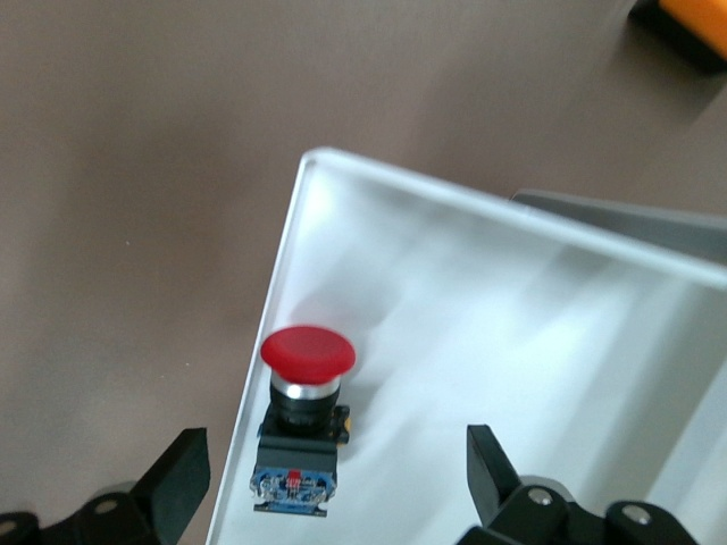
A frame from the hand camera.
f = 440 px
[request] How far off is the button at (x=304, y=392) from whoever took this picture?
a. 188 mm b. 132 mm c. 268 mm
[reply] a
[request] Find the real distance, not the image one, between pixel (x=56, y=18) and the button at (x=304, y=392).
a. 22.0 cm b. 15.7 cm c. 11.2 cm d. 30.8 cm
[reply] d
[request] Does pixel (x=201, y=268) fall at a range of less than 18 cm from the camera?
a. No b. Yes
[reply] a
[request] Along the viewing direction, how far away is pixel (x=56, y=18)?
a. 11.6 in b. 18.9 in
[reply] a
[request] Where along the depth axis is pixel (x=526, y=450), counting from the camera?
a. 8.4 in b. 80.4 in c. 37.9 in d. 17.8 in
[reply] a
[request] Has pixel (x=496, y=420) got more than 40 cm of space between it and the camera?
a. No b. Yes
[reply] a
